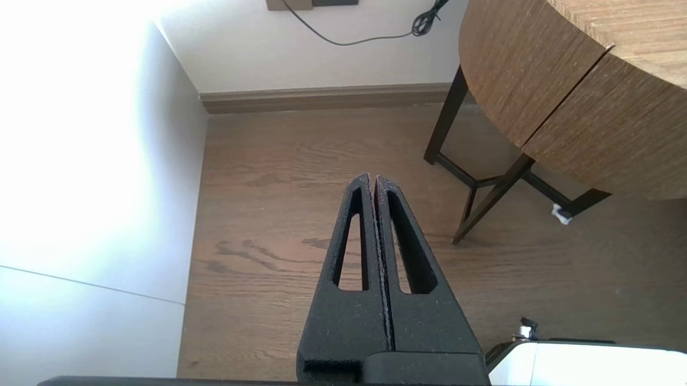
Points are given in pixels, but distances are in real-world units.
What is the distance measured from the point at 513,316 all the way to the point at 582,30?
2.212ft

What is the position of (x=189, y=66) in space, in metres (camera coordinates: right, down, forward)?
(-0.379, -0.324, 0.849)

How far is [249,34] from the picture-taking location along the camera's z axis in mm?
767

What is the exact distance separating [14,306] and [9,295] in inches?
0.64

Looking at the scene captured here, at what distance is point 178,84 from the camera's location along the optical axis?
0.822 m

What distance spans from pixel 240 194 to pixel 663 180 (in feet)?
2.733

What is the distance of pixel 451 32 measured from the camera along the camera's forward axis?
0.799 meters

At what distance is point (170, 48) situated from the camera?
783 mm

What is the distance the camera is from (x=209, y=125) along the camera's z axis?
101.1 cm

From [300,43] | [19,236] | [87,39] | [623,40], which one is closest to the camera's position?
[623,40]

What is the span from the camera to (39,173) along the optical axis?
43.1 cm

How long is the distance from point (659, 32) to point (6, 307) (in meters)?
0.704

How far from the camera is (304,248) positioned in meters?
0.867

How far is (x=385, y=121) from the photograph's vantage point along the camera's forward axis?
1.008 meters

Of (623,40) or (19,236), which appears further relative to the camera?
(19,236)

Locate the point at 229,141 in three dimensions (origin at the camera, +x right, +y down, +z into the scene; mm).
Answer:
(-327, -161, 989)

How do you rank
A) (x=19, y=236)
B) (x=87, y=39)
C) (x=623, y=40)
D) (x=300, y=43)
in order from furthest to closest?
(x=300, y=43), (x=87, y=39), (x=19, y=236), (x=623, y=40)

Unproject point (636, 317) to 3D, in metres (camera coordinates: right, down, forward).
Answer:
(0.661, 0.270, 0.781)

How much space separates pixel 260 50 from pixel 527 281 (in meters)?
0.834

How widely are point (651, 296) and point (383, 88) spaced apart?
32.27 inches

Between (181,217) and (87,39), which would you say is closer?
(87,39)

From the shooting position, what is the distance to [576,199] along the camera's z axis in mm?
824

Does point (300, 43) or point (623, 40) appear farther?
point (300, 43)
